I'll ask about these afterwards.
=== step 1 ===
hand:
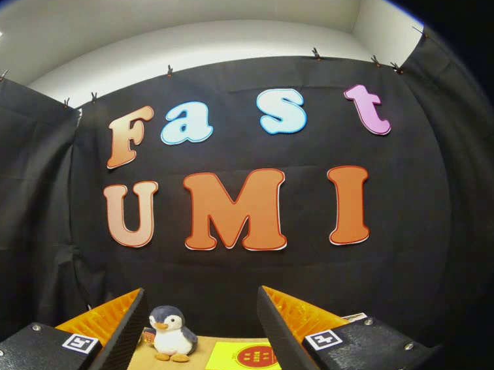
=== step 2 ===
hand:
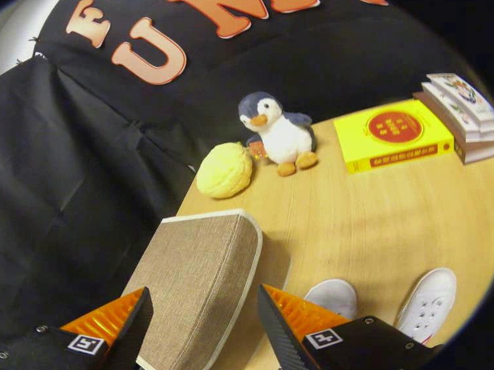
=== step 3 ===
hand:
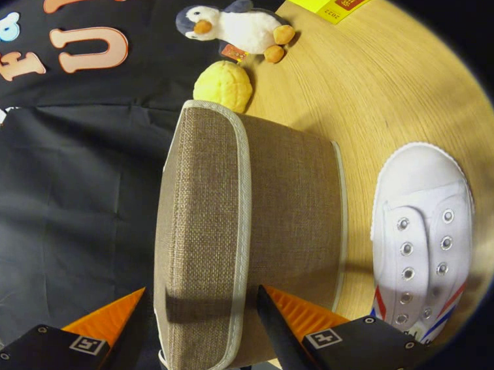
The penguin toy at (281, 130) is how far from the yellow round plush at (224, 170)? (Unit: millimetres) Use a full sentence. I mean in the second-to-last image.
Measured point to point, the yellow round plush at (224, 170) and the penguin toy at (281, 130) are 183 millimetres apart.
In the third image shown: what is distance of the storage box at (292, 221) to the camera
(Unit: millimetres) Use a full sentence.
From where the picture was taken, the storage box at (292, 221) is about 176 millimetres away.
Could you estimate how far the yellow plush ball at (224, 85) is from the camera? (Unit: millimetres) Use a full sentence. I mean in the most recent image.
From the lens, the yellow plush ball at (224, 85) is about 406 millimetres away.
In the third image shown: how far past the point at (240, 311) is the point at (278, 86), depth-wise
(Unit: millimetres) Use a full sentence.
Subtracting the depth of the point at (240, 311) from that of the point at (278, 86) gives 242 millimetres.
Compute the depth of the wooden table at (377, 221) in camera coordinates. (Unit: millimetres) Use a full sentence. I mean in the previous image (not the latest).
The camera depth at the wooden table at (377, 221) is 319 millimetres.
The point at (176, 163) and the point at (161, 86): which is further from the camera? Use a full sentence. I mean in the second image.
Ranking the point at (176, 163) and the point at (161, 86) by depth, the farther comes out as the point at (176, 163).
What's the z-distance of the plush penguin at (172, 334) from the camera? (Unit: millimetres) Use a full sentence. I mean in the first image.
The range from the camera to the plush penguin at (172, 334) is 429 millimetres.
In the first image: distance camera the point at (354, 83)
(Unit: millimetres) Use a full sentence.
The point at (354, 83) lies at roughly 755 millimetres from the camera.
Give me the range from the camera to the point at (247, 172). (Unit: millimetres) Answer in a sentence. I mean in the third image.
The distance between the camera and the point at (247, 172) comes out to 147 millimetres.
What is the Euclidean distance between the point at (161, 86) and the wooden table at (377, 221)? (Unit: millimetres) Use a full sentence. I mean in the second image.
The distance separating the point at (161, 86) and the wooden table at (377, 221) is roughly 904 millimetres.
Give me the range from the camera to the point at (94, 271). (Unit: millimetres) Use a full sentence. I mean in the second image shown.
The estimated depth of the point at (94, 271) from the camera is 646 millimetres.
